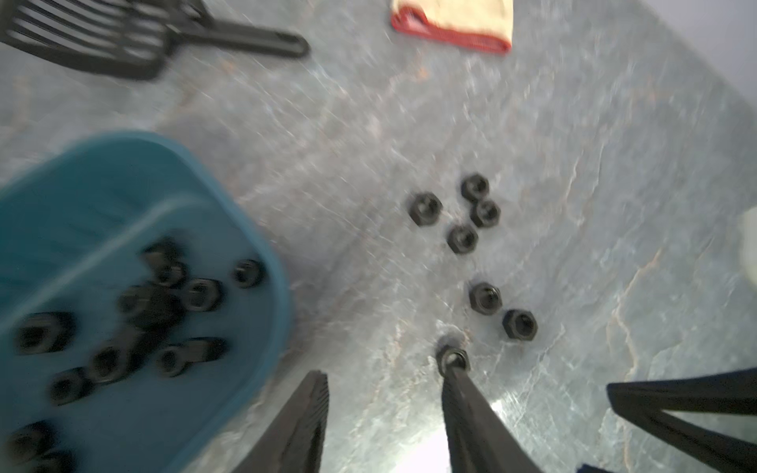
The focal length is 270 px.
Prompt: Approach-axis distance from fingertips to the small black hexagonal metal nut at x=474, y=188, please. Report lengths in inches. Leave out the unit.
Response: 6.4

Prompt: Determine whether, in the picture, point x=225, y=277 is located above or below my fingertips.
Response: above

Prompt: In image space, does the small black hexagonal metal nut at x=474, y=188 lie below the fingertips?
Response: no

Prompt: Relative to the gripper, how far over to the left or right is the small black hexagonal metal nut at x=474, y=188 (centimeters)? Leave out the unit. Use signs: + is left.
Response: -8.2

